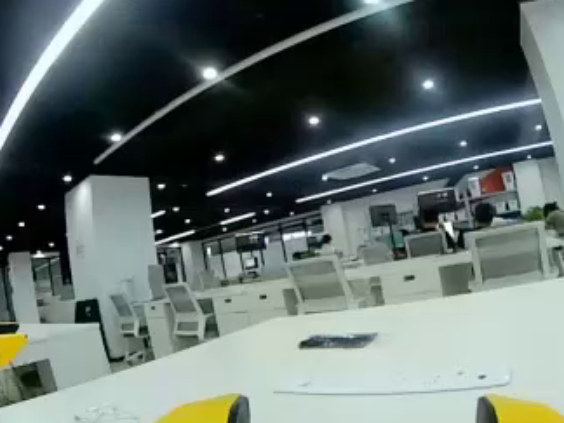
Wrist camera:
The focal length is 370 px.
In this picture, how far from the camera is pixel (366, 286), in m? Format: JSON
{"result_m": 2.48}

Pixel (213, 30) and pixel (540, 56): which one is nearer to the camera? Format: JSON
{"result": "pixel (540, 56)"}

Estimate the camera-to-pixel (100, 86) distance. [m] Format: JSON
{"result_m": 3.17}

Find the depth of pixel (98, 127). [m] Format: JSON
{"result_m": 3.89}

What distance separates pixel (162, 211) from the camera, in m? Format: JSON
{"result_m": 5.71}

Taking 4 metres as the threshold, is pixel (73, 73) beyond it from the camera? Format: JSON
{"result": false}

